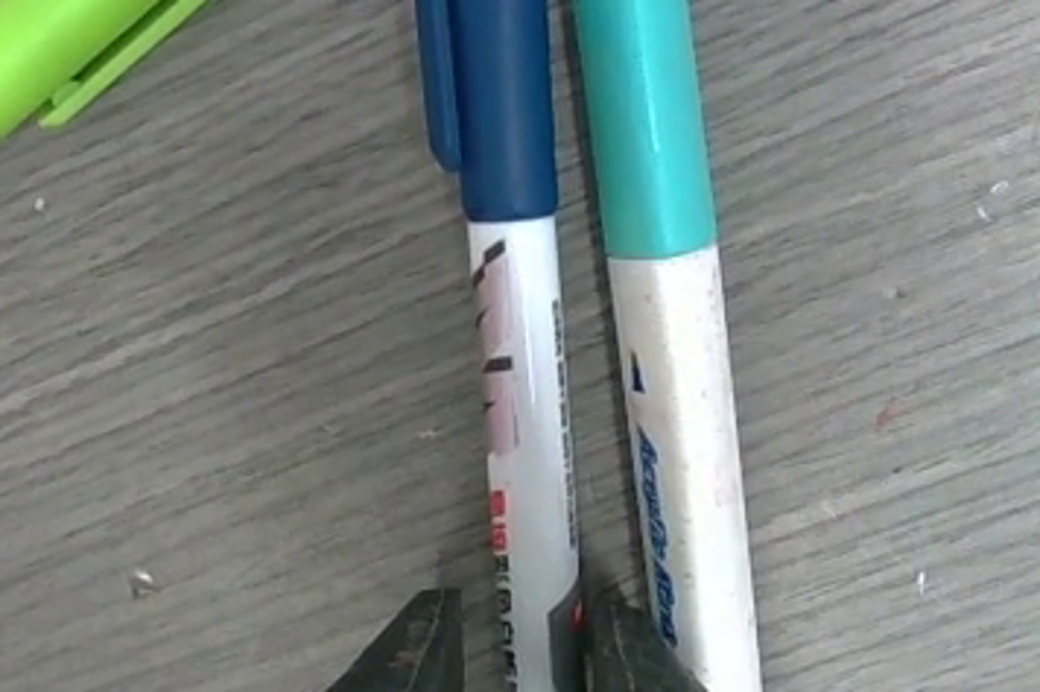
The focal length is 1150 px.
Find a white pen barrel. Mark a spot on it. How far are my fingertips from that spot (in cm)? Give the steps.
Where the fingertips would meet: pixel (521, 619), depth ≈ 14.9 cm
White pen barrel: pixel (670, 302), depth ≈ 12.9 cm
Ahead = object depth - fingertip depth = 12.9 - 14.9 = -2.0 cm
Right of the fingertips ≈ 1.7 cm
Down from the fingertips ≈ -3.8 cm
Total distance = sqrt(ahead^2 + right^2 + down^2) = sqrt((-2.0)^2 + 1.7^2 + (-3.8)^2) = 4.6 cm
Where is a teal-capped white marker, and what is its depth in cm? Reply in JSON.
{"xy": [632, 10], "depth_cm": 11.9}
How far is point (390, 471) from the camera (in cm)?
14.7
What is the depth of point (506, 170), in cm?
12.4
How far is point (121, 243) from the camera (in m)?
0.140
